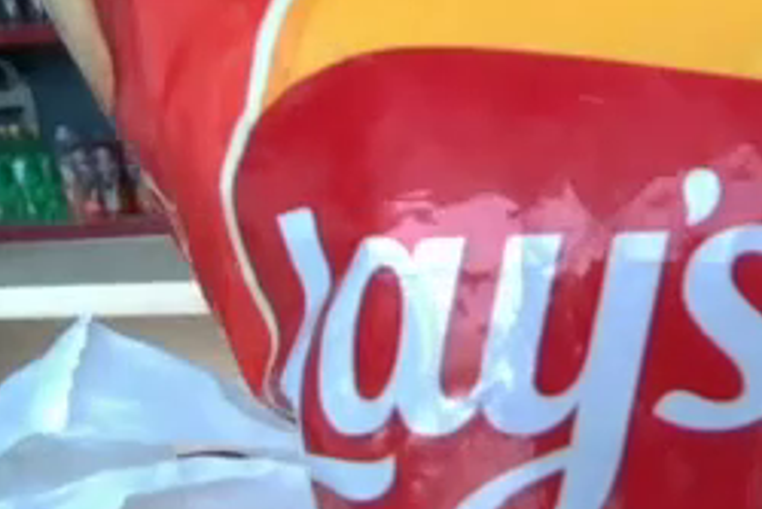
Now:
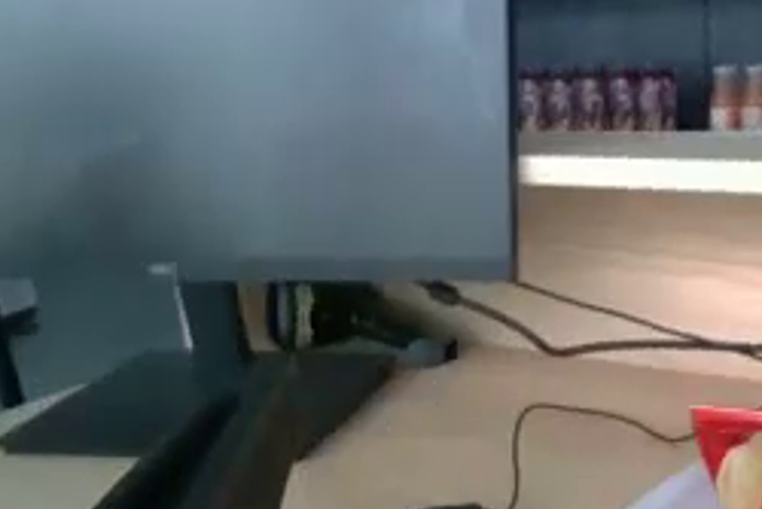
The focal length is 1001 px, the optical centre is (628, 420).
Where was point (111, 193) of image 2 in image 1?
out of view
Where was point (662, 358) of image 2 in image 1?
hidden
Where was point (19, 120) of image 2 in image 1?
out of view
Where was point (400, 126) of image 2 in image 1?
out of view
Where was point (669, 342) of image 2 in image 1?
hidden
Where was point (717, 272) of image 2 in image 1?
hidden
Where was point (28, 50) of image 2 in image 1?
out of view
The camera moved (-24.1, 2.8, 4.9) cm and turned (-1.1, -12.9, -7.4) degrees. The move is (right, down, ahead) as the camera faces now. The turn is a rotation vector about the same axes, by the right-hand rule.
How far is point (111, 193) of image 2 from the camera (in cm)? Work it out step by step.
In image 1: out of view, so can't triangulate
Depth ≈ 63.1 cm
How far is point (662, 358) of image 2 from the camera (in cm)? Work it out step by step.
In image 1: hidden, so can't triangulate
Depth ≈ 70.8 cm
